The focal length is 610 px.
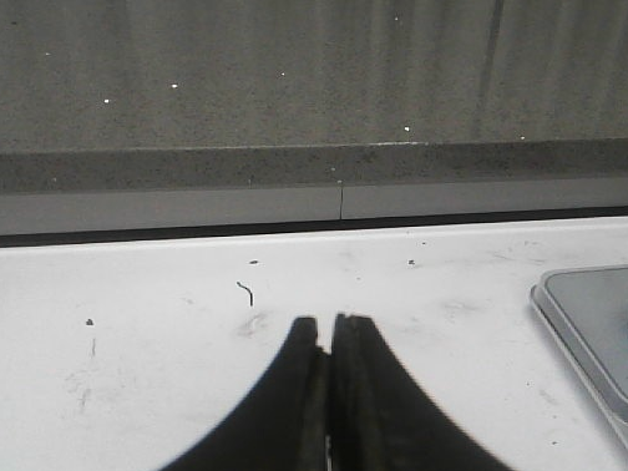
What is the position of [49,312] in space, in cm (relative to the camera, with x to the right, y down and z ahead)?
(-21.1, 6.1, 50.1)

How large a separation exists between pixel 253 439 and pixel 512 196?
0.579 m

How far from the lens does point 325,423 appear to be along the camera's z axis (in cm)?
9.4

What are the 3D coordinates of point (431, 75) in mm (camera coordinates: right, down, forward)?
(139, -189, 713)

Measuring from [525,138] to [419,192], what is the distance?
0.111 m

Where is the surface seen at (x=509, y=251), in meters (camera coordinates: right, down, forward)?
(0.188, 0.015, 0.584)

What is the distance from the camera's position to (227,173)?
0.556 m

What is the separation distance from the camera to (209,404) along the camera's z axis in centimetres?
42.7

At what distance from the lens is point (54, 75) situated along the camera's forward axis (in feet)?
2.214

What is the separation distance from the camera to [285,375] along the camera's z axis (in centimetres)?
9.8

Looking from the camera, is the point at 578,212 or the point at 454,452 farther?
the point at 578,212

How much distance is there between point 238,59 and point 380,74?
0.568ft

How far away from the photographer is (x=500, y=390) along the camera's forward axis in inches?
17.24

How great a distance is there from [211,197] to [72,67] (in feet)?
0.861

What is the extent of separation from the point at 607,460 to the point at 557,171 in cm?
29.3

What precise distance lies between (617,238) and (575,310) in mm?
189

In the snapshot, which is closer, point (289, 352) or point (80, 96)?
point (289, 352)

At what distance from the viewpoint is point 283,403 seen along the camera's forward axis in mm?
87

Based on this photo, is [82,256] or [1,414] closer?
[1,414]

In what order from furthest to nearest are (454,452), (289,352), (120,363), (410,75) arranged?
(410,75) → (120,363) → (289,352) → (454,452)

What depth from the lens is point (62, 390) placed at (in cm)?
43.5

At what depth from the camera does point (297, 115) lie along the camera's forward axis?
0.606 metres

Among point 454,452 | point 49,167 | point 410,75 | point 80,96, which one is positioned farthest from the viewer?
point 410,75
